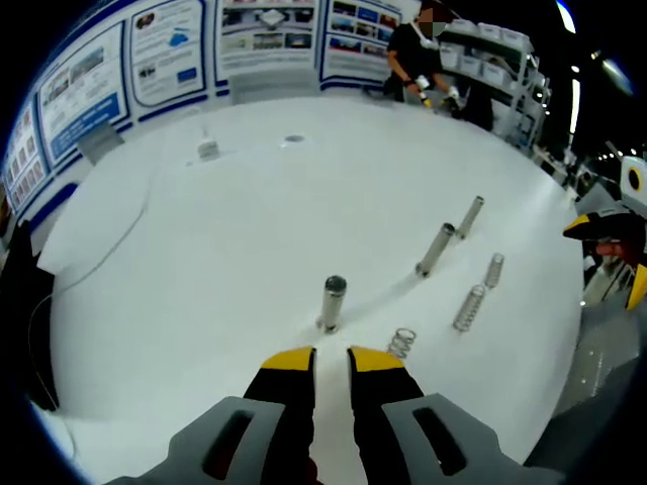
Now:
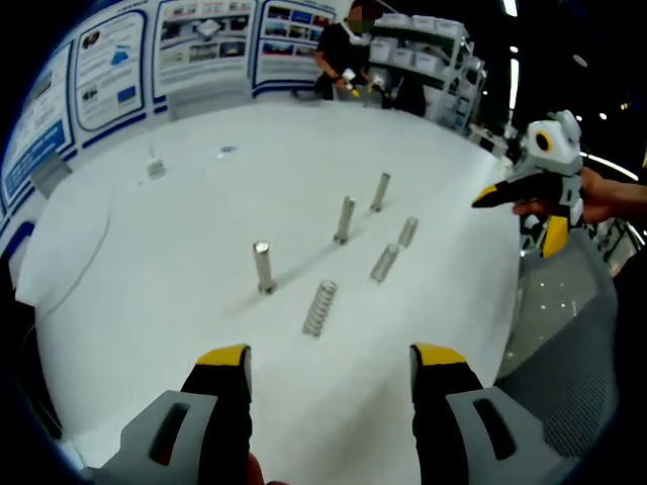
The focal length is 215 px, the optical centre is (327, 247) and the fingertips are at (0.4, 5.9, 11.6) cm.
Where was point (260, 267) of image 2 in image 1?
[326, 307]
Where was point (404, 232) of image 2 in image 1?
[490, 272]
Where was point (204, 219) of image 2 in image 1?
[259, 219]
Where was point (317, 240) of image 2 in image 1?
[390, 268]
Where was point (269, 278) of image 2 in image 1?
[335, 317]
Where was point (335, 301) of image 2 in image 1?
[411, 352]
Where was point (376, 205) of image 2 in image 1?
[462, 232]
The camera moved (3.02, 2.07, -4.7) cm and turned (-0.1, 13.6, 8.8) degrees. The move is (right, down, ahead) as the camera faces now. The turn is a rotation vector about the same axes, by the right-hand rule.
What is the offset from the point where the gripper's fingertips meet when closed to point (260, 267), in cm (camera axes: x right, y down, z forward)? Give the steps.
In image 1: (326, 307)
Lens distortion: small
With the camera's turn undone = (326, 307) rotated by (0.1, -13.6, -8.8) degrees = (284, 311)
Disparity in y = 311 − 267 = 44 px
Pixels from centre = 311 − 247 = 64 px
Depth = (focal length × move down − pixels from centre × move ahead) / disparity = (215 × 2.07 − 64 × (-4.7)) / 44 = (445.05 − (-300.8)) / 44 = 745.85 / 44 = 17.0 cm
Right of the camera ≈ -5.5 cm
Down from the camera ≈ 1.6 cm
Offset = (right, down, depth) − fingertips = (-5.5, 1.6, 17.0) − (0.4, 5.9, 11.6) = (-5.9, -4.3, 5.4) cm
Is that point where the fingertips would close? no
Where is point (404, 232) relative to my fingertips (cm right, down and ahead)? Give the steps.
In image 1: (490, 272)
Lens distortion: too large to triangulate
Depth ≈ 27.1 cm
Right of the camera ≈ 10.3 cm
Down from the camera ≈ -2.0 cm
Offset = (right, down, depth) − fingertips = (10.3, -2.0, 27.1) − (0.4, 5.9, 11.6) = (9.9, -7.9, 15.5) cm
Is that point where the fingertips would close? no
